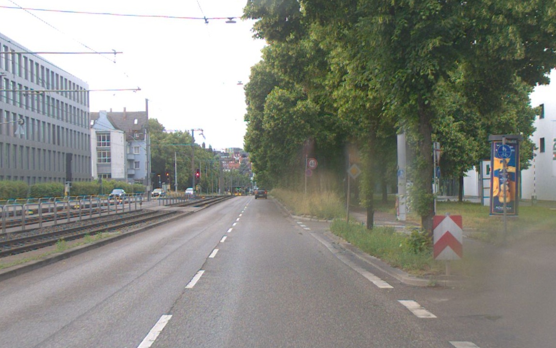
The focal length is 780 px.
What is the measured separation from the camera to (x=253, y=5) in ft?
53.7

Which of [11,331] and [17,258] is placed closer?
[11,331]

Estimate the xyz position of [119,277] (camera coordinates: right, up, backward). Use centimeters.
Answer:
(-275, -172, -1363)

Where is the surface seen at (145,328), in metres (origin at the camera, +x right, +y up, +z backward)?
(-1.47, -1.63, -8.65)

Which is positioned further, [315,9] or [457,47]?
[315,9]

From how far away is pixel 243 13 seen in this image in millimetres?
16398

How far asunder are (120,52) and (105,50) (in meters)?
0.75

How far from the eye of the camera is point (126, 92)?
36.1 metres

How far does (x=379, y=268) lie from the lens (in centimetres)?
1570

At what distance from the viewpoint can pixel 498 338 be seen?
8.27 m

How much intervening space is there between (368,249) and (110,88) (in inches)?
787

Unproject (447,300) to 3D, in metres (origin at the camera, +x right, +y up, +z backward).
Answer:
(2.39, -1.69, -11.00)

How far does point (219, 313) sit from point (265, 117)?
4087cm

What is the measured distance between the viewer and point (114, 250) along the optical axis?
19.5 meters

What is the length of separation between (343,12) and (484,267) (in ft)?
25.7

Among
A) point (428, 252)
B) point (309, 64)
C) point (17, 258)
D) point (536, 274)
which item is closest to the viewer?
point (536, 274)

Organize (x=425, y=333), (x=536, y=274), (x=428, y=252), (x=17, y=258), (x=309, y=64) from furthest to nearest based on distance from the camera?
1. (x=309, y=64)
2. (x=17, y=258)
3. (x=428, y=252)
4. (x=536, y=274)
5. (x=425, y=333)

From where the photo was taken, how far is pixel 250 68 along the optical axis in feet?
169

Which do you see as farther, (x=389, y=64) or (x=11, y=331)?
(x=389, y=64)

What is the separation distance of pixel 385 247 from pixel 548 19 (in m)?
6.41

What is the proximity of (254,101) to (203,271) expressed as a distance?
3923 centimetres

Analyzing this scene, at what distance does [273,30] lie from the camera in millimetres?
16760

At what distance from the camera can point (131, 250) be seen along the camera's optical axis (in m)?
19.6
